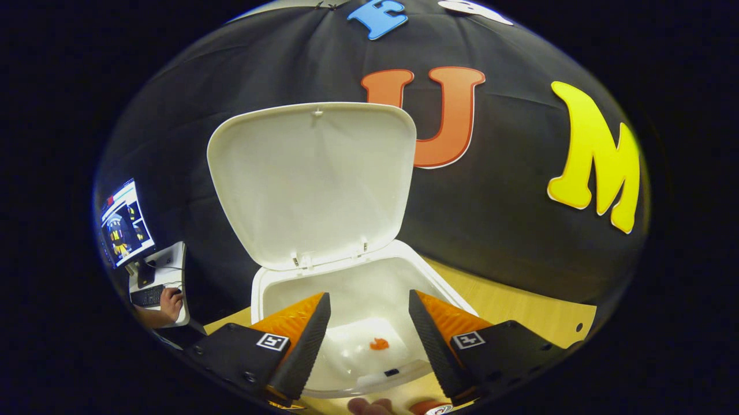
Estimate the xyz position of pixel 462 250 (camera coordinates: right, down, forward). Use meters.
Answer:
(0.242, 0.113, 0.452)

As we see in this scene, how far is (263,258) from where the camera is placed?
0.604 ft

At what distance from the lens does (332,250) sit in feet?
0.711

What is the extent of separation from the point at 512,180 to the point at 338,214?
0.344m

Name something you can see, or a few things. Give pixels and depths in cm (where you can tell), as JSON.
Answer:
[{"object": "crumpled paper", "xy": [379, 344]}, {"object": "lid", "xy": [311, 184], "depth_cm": 16.4}, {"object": "open white bin", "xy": [369, 289], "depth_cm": 28.0}, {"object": "monitor", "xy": [123, 224]}]

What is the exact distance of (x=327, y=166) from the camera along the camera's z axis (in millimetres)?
160

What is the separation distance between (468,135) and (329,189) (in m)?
0.331

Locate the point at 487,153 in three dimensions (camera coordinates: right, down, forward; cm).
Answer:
(23.6, -14.1, 30.9)

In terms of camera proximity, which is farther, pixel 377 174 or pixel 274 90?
pixel 274 90

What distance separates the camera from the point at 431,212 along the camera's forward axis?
45.7 centimetres

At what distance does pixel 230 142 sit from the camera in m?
0.108

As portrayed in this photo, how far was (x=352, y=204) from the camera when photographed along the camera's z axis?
193 mm

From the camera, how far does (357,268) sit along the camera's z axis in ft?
0.771

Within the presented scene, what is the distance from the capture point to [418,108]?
1.212 ft

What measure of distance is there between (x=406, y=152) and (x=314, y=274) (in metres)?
0.192

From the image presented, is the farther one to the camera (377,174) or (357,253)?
(357,253)

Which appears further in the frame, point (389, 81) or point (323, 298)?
point (389, 81)

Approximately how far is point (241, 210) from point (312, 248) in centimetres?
9.5
